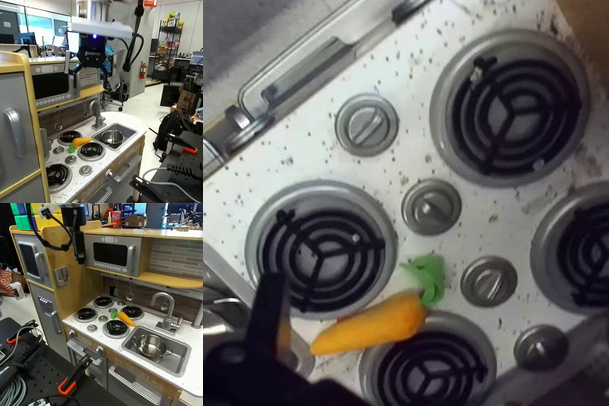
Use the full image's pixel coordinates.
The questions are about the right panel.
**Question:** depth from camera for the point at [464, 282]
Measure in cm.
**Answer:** 57.1 cm

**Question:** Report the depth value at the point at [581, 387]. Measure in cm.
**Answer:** 60.0 cm

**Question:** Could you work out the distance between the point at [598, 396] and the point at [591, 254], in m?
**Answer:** 0.135 m

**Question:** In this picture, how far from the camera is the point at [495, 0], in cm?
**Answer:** 46.3 cm

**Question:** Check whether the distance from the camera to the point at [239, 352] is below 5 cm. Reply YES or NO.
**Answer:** NO

